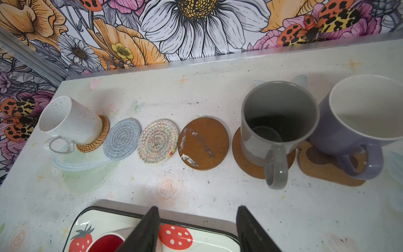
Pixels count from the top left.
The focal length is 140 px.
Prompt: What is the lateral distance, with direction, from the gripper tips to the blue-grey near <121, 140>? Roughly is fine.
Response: 0.19 m to the left

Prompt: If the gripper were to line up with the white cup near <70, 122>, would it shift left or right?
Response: Left

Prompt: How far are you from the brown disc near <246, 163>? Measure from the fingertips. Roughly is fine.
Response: 0.19 m

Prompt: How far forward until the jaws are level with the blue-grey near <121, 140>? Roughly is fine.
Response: 0.25 m

